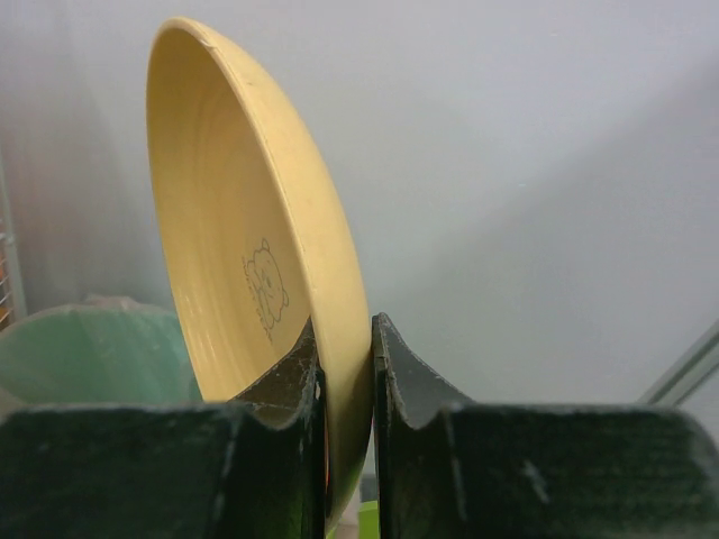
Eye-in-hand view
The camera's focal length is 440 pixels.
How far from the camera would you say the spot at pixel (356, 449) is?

about 11.0cm

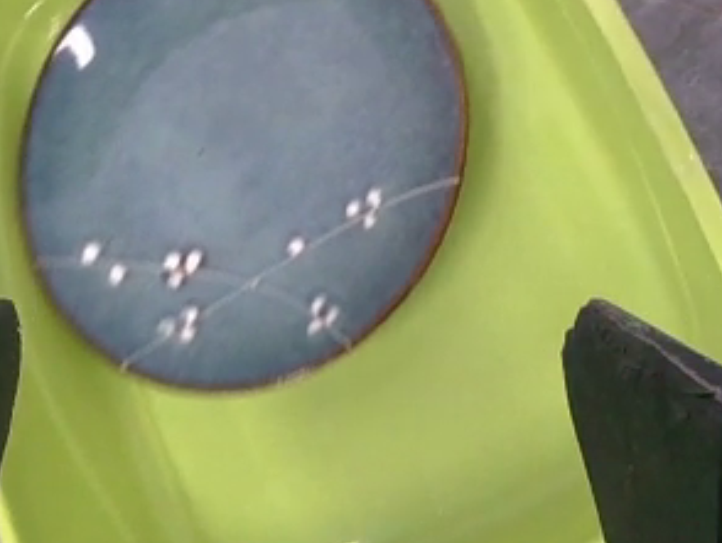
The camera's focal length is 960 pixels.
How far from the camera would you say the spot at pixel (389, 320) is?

about 39.8cm

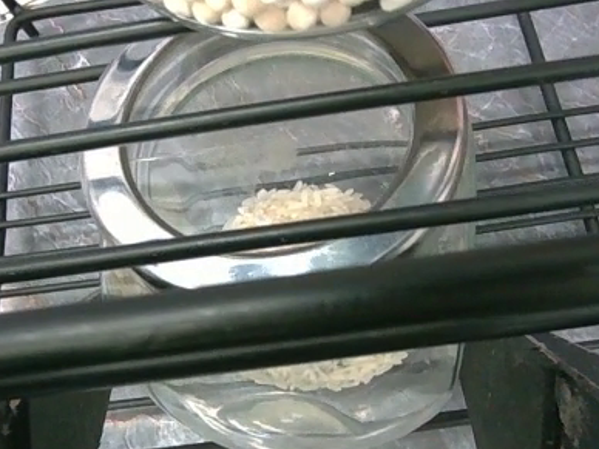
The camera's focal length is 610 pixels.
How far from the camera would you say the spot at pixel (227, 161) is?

about 12.3cm

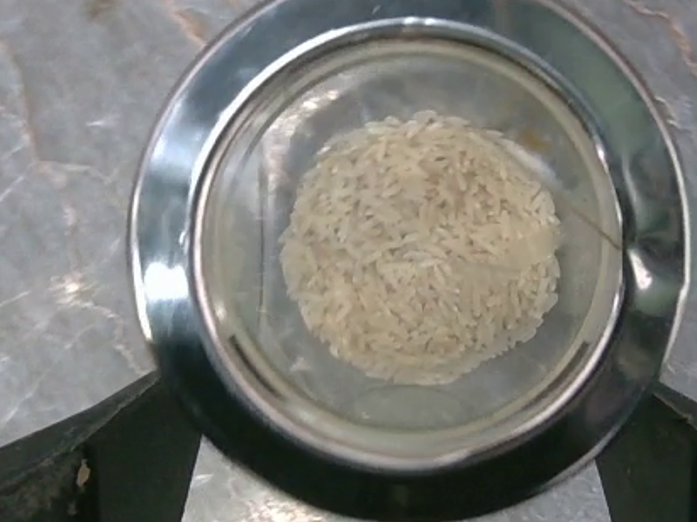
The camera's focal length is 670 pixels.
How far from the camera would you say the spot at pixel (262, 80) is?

about 10.6cm

